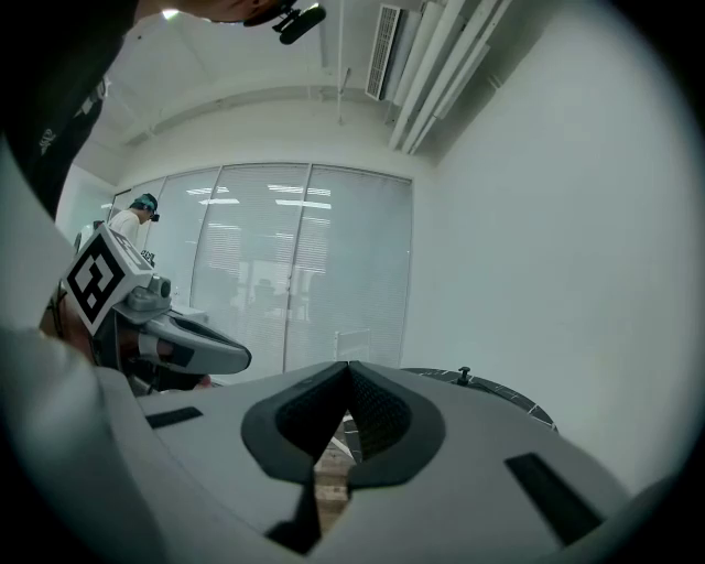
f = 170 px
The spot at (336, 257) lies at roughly 1555 millimetres from the camera.
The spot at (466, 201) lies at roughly 1170 millimetres from the camera.
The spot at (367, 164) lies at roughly 1609 millimetres from the camera.
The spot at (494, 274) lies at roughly 864 millimetres from the camera.
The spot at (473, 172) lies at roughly 1060 millimetres from the camera.
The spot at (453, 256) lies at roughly 1307 millimetres from the camera.
